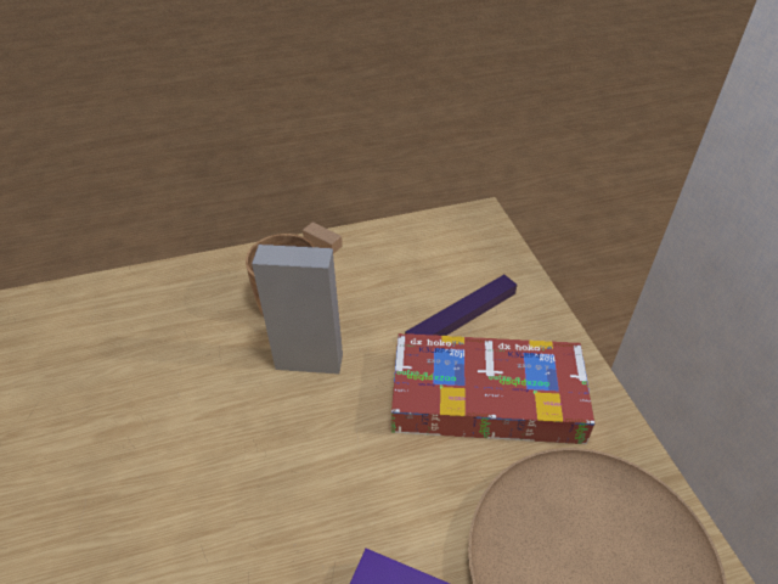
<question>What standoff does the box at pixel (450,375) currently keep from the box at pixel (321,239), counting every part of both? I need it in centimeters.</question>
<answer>19.7cm</answer>
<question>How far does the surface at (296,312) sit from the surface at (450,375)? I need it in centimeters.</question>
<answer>17.6cm</answer>
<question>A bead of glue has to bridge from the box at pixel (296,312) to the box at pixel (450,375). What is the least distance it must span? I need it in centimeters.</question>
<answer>6.5cm</answer>
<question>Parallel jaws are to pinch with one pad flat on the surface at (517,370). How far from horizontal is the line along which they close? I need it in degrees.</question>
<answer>90 degrees</answer>
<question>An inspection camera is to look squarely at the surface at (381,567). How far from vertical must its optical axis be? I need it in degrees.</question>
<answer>0 degrees</answer>
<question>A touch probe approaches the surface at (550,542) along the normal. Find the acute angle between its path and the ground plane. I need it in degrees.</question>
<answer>90 degrees</answer>
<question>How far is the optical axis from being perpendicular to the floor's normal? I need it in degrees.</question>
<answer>45 degrees</answer>
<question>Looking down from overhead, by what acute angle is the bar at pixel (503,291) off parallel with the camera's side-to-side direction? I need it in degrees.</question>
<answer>37 degrees</answer>
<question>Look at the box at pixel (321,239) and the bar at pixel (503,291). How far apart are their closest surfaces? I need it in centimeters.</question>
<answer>18.1cm</answer>
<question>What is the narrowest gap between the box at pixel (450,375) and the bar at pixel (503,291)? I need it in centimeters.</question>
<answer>0.5cm</answer>
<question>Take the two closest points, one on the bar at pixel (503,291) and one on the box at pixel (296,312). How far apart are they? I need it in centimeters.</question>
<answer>7.6cm</answer>
